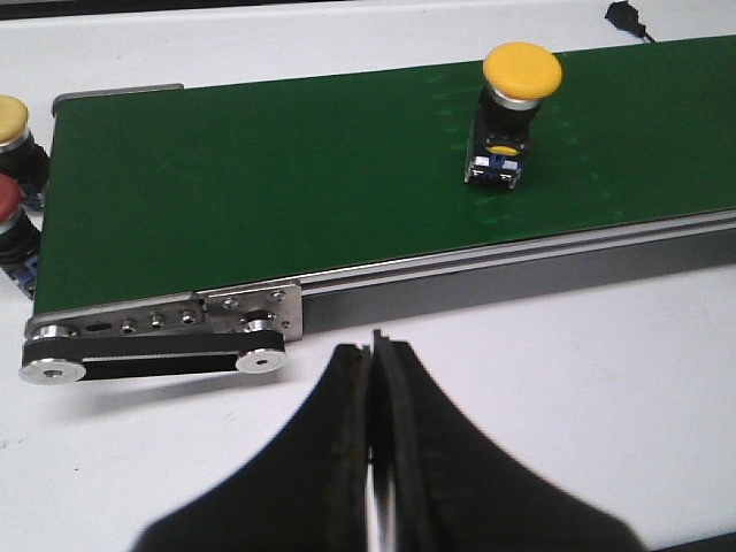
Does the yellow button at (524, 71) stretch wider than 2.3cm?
yes
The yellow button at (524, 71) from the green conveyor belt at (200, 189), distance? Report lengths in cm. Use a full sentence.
The distance separating the yellow button at (524, 71) and the green conveyor belt at (200, 189) is roughly 18.4cm.
